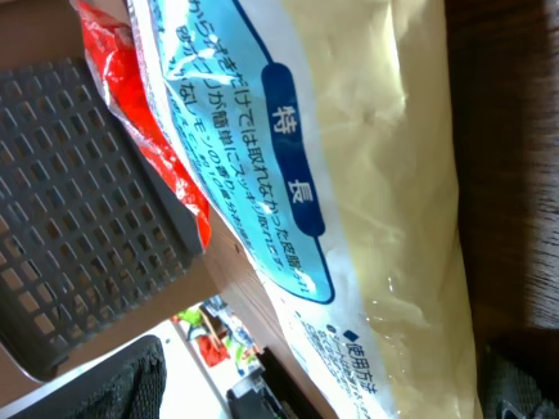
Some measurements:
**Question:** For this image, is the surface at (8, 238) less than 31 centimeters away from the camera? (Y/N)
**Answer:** N

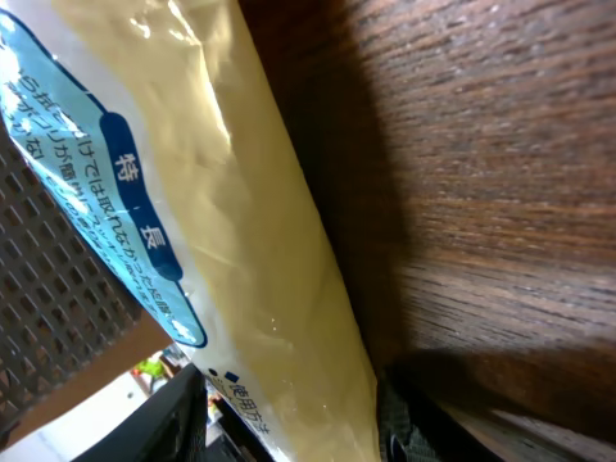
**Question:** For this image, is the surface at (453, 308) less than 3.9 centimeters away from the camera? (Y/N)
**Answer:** N

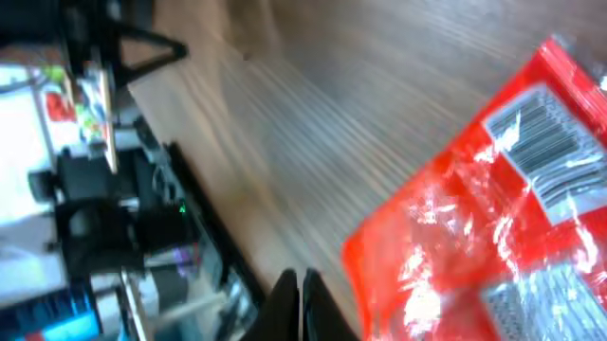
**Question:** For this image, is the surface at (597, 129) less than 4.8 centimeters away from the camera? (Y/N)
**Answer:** N

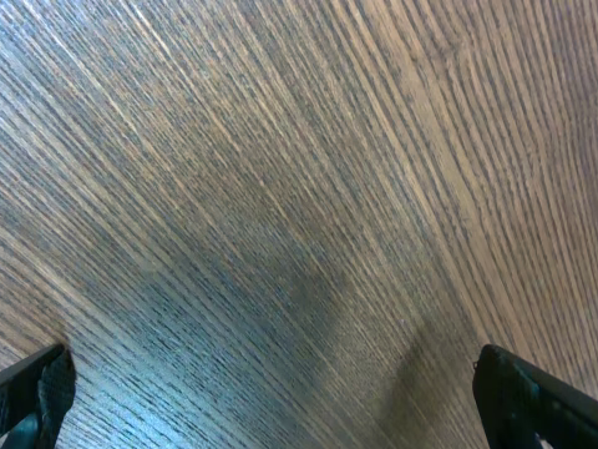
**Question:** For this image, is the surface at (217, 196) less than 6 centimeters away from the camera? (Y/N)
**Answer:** N

